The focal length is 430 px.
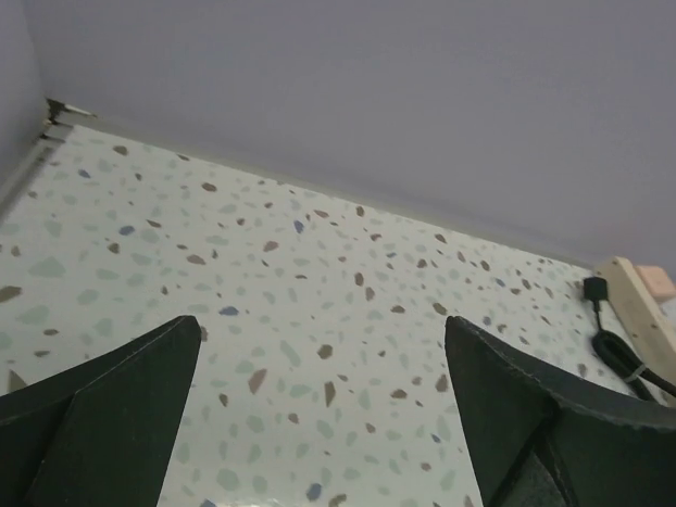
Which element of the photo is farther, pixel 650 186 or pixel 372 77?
pixel 650 186

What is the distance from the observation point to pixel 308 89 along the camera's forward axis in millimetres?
508

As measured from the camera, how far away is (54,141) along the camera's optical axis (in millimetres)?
507

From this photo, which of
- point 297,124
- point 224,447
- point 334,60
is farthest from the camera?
point 297,124

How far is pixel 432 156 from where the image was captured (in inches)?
22.64

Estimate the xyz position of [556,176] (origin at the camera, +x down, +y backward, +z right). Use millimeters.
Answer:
(-109, -590, 309)

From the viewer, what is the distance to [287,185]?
1.935 feet

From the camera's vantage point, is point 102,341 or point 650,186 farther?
point 650,186

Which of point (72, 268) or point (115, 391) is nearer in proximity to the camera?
point (115, 391)

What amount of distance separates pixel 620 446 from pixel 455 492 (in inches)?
16.37

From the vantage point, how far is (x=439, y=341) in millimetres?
512

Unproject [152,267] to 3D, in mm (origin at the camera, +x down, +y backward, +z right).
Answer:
(15, -446, -195)

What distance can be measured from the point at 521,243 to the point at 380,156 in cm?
28.7

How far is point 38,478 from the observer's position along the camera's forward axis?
7.0 centimetres

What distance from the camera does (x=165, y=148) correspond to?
557mm

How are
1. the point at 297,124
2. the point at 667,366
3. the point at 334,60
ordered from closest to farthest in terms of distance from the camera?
the point at 334,60
the point at 297,124
the point at 667,366

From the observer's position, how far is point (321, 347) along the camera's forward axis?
45.4 centimetres

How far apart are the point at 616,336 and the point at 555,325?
0.279 feet

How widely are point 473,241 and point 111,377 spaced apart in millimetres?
616

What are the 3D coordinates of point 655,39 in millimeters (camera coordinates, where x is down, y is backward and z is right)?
(-228, -442, 338)

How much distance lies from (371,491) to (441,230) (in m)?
0.382

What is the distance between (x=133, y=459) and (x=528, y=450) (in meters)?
0.089

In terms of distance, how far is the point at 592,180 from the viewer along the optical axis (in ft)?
1.949
